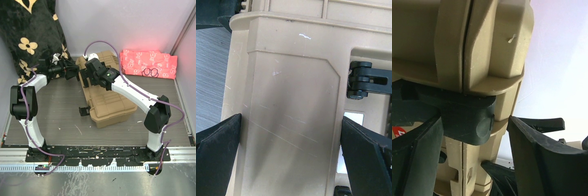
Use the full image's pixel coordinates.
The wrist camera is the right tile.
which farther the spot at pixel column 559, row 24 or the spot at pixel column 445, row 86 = The spot at pixel column 559, row 24.
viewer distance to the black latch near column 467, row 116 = 0.125 m.
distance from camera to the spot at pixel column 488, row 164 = 0.242 m.
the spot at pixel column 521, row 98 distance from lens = 0.893 m.
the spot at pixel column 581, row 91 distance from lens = 0.828 m.
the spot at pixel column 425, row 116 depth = 0.141 m.
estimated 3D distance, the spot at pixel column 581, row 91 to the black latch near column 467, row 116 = 0.848 m.
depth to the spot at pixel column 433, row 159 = 0.109 m.
